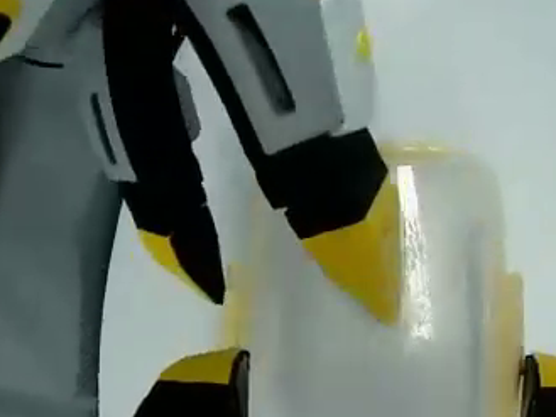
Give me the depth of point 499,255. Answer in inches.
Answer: I'd estimate 7.1 in.
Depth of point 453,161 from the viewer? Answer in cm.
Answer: It's about 21.5 cm away.
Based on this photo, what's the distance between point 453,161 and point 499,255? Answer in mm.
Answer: Somewhere around 72 mm.
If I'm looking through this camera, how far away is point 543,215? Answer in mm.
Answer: Roughly 177 mm from the viewpoint.
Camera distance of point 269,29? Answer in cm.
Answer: Around 6.8 cm.
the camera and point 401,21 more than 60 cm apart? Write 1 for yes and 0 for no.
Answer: 0
